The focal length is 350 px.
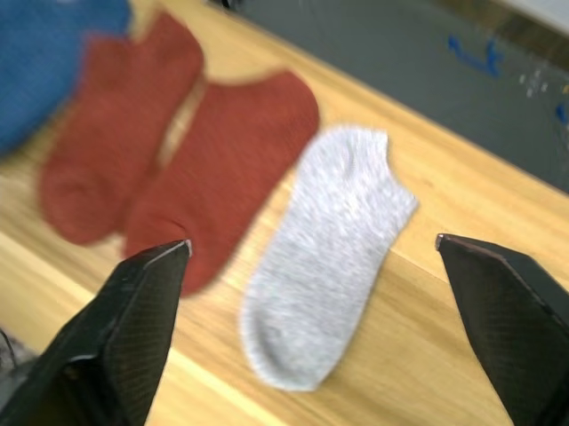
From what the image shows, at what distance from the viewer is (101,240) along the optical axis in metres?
0.26

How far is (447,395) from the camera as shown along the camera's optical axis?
0.25 m

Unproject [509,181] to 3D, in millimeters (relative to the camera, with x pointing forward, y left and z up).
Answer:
(278, -182, 25)

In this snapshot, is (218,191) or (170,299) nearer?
(170,299)

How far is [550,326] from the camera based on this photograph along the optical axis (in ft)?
0.20

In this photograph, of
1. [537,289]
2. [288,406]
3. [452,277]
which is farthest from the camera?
[288,406]

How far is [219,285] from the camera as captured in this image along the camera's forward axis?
0.25 metres

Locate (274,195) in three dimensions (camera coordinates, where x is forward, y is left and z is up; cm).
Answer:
(27.1, 0.9, 1.2)

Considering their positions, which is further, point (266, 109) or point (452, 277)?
point (266, 109)

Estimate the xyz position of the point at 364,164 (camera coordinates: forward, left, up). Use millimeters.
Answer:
(273, -61, 37)

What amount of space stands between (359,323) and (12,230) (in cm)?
27.6

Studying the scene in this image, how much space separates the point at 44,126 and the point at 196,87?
0.12 meters

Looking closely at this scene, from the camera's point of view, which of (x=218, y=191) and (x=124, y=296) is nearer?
(x=124, y=296)

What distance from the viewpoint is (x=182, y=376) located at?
243mm

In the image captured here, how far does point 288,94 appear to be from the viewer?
0.28m

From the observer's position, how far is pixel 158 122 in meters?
0.28

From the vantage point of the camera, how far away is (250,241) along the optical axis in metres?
0.26

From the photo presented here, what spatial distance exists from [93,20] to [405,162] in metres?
0.29

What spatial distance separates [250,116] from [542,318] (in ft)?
0.82

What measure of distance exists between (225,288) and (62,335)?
195 millimetres

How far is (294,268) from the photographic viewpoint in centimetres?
25.0

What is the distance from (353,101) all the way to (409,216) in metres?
0.10

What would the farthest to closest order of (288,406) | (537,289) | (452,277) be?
(288,406)
(452,277)
(537,289)
